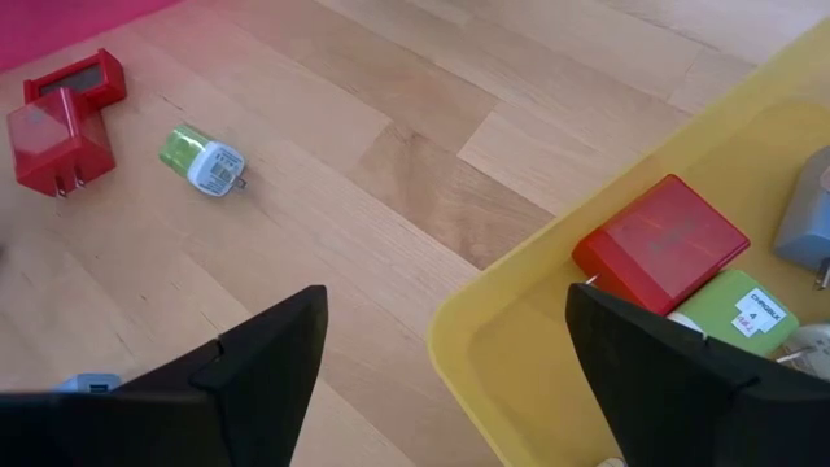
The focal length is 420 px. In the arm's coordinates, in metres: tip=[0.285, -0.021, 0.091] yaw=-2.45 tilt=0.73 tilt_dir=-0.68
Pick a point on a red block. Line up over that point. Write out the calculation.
Red block: pixel (667, 241)
Where the gripper would land: (474, 346)
Error right in the image ≈ 0.086 m
Error up in the image ≈ 0.039 m
Image right, in the arm's axes = (cos(yaw), sin(yaw)) = (cos(-2.45), sin(-2.45)) = (-0.770, -0.638)
Image up, in the arm's axes = (-sin(yaw), cos(yaw)) = (0.638, -0.770)
Move = error right × image right + error up × image up = 0.086 × (-0.770, -0.638) + 0.039 × (0.638, -0.770) = (-0.041, -0.085) m
New position = tip + move = (0.285, -0.021) + (-0.041, -0.085) = (0.244, -0.106) m
Distance to move = √((-0.041)² + (-0.085)²) = 0.094 m
Lined up before the move (within 0.02 m)? 0.094 ≥ 0.02, so no
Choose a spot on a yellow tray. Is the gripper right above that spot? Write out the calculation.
Yellow tray: pixel (502, 354)
Where the gripper would land: (474, 346)
Error right in the image ≈ 0.013 m
Error up in the image ≈ -0.004 m
Image right, in the arm's axes = (cos(yaw), sin(yaw)) = (cos(-2.45), sin(-2.45)) = (-0.770, -0.638)
Image up, in the arm's axes = (-sin(yaw), cos(yaw)) = (0.638, -0.770)
Move = error right × image right + error up × image up = 0.013 × (-0.770, -0.638) + (-0.004) × (0.638, -0.770) = (-0.013, -0.005) m
New position = tip + move = (0.285, -0.021) + (-0.013, -0.005) = (0.272, -0.026) m
Distance to move = √((-0.013)² + (-0.005)²) = 0.014 m
Lined up (within 0.02 m)? 0.014 < 0.02, so yes
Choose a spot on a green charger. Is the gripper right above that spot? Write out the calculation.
Green charger: pixel (733, 310)
Where the gripper would land: (474, 346)
Error right in the image ≈ 0.104 m
Error up in the image ≈ 0.009 m
Image right, in the arm's axes = (cos(yaw), sin(yaw)) = (cos(-2.45), sin(-2.45)) = (-0.770, -0.638)
Image up, in the arm's axes = (-sin(yaw), cos(yaw)) = (0.638, -0.770)
Move = error right × image right + error up × image up = 0.104 × (-0.770, -0.638) + 0.009 × (0.638, -0.770) = (-0.074, -0.073) m
New position = tip + move = (0.285, -0.021) + (-0.074, -0.073) = (0.211, -0.094) m
Distance to move = √((-0.074)² + (-0.073)²) = 0.104 m
Lined up (within 0.02 m)? 0.104 ≥ 0.02, so no
